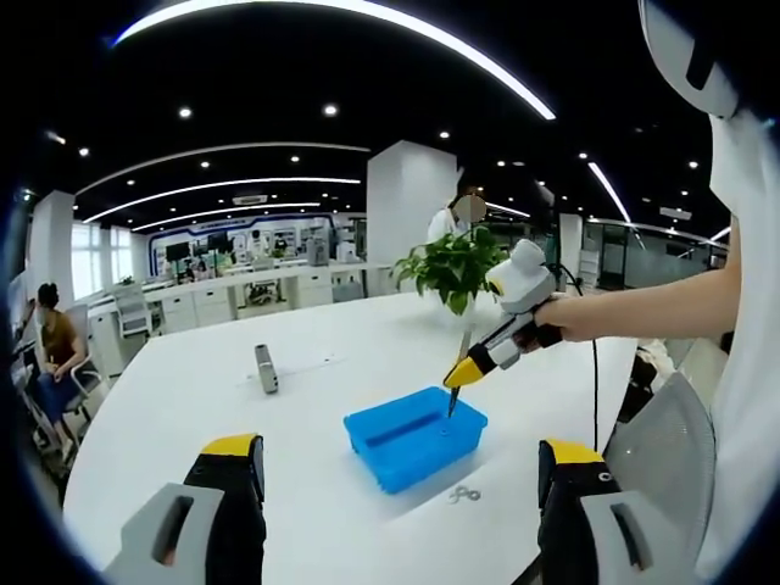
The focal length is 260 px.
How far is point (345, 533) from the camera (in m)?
0.196
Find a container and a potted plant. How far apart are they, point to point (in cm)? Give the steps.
Container: at (405, 438), depth ≈ 35.5 cm
Potted plant: at (451, 267), depth ≈ 71.7 cm
Gap across the image ≈ 34.7 cm
Depth gap = 71.7 - 35.5 = 36.2 cm
Total distance = sqrt(gap across the image^2 + depth gap^2) = sqrt(34.7^2 + 36.2^2) = 50.1 cm
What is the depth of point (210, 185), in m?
3.183
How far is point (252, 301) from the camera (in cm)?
417.9
